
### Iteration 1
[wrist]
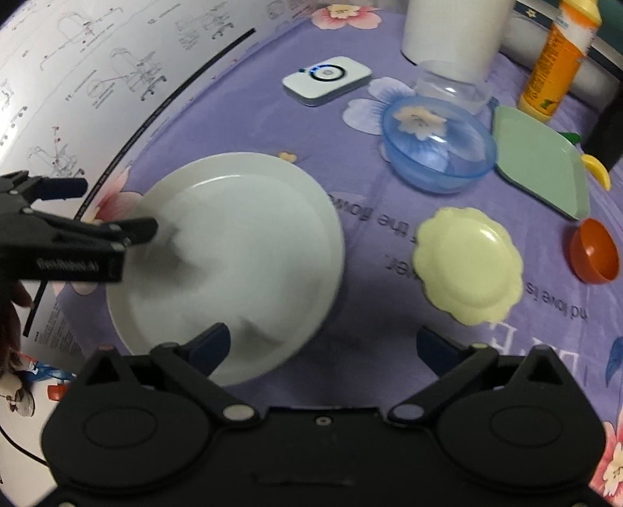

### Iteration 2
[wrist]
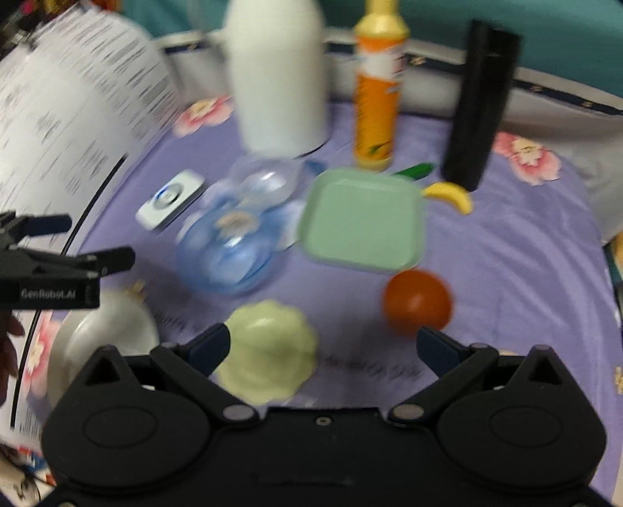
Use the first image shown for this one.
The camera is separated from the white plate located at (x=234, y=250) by 20.3 cm.
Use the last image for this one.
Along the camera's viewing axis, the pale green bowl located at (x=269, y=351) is 25.0 cm out.

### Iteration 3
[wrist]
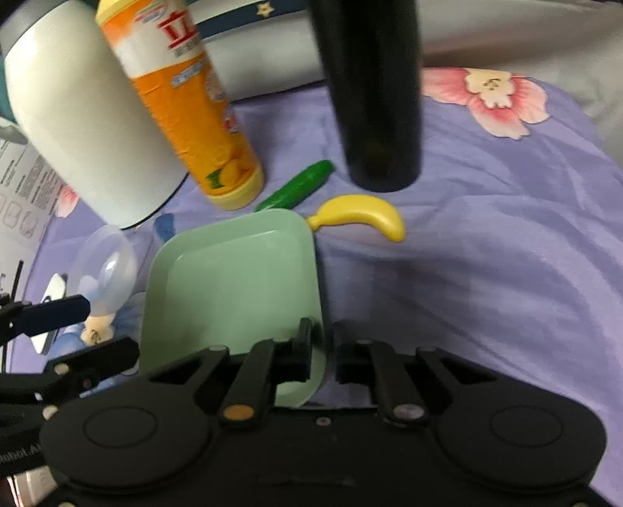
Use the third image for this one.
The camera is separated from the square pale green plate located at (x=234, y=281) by 19.4 cm.
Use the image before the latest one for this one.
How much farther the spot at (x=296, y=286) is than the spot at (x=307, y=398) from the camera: 6.5 cm.
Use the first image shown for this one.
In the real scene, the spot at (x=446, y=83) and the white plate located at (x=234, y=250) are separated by 34.4 cm, point to point.
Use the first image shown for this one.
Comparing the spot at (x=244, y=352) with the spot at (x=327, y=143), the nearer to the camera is the spot at (x=244, y=352).
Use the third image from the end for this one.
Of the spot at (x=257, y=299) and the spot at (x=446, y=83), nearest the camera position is the spot at (x=257, y=299).
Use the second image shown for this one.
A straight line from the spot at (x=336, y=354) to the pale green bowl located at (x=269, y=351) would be 6.2 cm long.
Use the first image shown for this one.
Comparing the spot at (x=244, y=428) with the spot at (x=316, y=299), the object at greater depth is the spot at (x=316, y=299).
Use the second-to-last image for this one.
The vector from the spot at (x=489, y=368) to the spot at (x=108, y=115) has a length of 59.6 cm.
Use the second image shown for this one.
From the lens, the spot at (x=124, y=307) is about 26.3 cm away.
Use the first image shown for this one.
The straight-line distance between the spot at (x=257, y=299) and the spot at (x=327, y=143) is 16.1 cm.
